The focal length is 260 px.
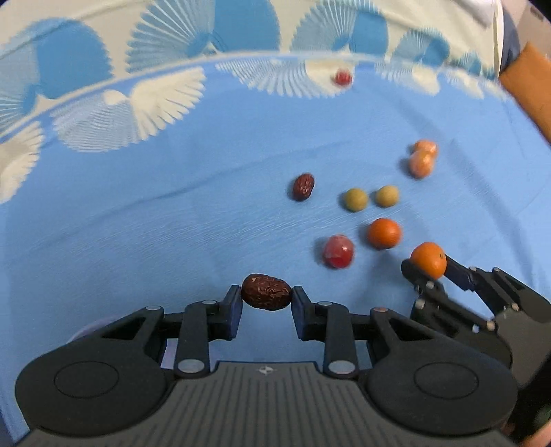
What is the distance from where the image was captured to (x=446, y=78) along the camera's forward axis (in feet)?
1.65

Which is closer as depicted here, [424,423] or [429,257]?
[424,423]

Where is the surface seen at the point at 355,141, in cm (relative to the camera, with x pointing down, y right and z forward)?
(-12.1, 11.9, 32.4)

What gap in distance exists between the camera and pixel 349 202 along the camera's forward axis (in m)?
0.27

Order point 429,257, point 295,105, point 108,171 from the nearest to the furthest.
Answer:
point 429,257
point 108,171
point 295,105

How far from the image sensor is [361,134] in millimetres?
332

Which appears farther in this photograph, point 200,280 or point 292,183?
point 292,183

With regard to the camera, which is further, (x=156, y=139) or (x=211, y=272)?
(x=156, y=139)

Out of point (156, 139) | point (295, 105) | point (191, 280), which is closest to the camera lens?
point (191, 280)

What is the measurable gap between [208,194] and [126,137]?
0.523 feet

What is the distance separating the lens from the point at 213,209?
260 millimetres

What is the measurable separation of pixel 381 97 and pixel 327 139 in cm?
18.8

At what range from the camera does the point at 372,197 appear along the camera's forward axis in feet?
0.93

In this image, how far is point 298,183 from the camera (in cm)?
26.8

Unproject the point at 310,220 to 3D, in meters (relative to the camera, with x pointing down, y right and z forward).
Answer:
(-0.009, 0.044, 0.263)

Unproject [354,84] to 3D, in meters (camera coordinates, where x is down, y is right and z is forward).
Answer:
(-0.265, 0.158, 0.396)

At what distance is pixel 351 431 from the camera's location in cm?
3.8

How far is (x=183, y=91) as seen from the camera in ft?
1.10

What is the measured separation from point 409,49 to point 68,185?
79.9cm

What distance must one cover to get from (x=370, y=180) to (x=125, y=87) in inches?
15.63

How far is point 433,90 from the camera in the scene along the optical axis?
448mm

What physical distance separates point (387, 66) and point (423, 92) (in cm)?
10.3

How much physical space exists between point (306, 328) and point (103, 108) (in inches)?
16.45
